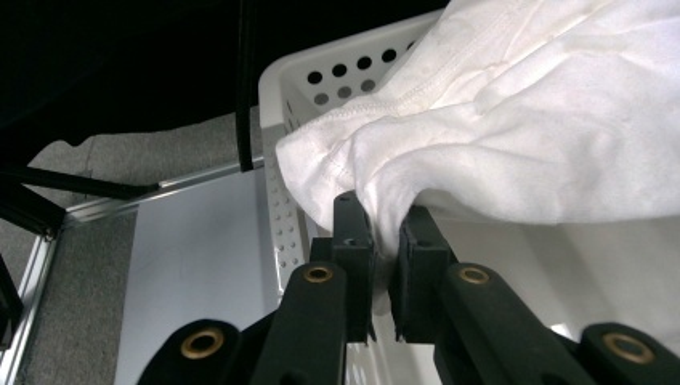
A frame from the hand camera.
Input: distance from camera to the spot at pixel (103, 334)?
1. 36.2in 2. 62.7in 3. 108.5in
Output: 1
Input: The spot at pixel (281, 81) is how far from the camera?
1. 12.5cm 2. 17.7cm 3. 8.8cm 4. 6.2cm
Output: 2
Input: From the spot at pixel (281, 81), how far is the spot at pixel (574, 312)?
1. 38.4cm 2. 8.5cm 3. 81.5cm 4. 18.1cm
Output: 4
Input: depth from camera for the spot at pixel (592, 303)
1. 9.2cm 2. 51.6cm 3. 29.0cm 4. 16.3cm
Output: 4
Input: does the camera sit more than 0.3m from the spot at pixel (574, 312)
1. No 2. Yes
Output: 1
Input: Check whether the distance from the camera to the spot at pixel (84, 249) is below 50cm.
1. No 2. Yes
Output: 1
